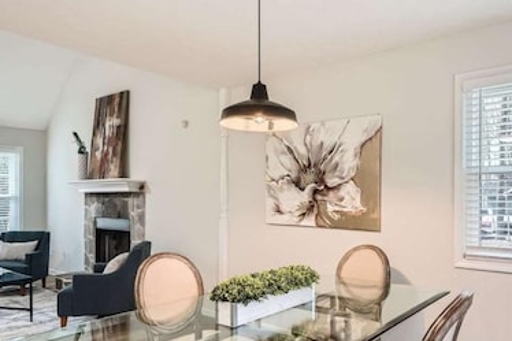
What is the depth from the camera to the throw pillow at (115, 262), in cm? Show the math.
Edge pixels: (104, 274), (127, 251)
True size across the line of sight ≈ 32.6 cm
Size in pixels = √((127 - 104)² + (274 - 251)²) = 33 px
Focal length ≈ 410 px
Depth = focal length · true size / size in pixels = 410 · 32.6 / 33 = 405.0 cm
